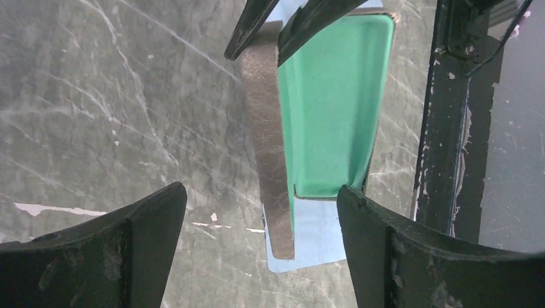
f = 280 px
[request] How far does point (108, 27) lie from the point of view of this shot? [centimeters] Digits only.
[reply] 27.1
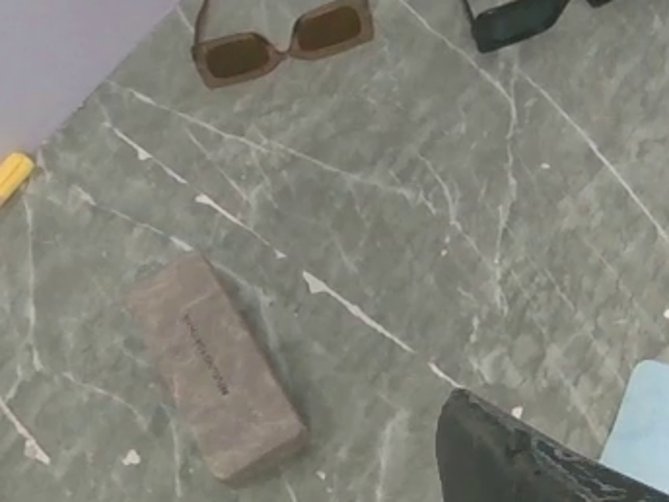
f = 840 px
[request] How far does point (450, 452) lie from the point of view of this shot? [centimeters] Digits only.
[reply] 14.0
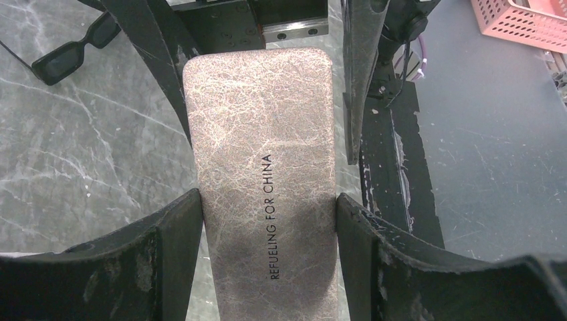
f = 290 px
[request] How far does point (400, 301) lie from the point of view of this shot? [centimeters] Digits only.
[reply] 6.5
